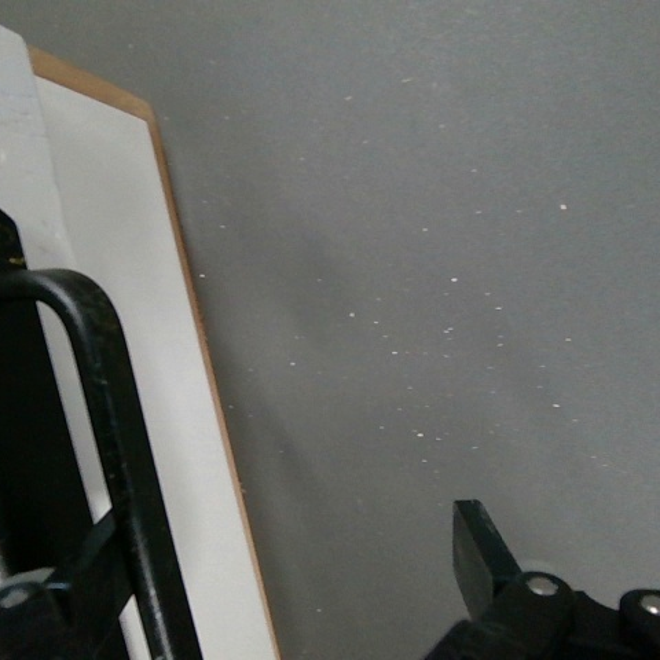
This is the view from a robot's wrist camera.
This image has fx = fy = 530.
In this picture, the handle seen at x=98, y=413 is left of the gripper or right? Left, no doubt.
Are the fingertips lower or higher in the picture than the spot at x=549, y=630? The fingertips are higher in the picture.
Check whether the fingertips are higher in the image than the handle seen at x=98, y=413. No.
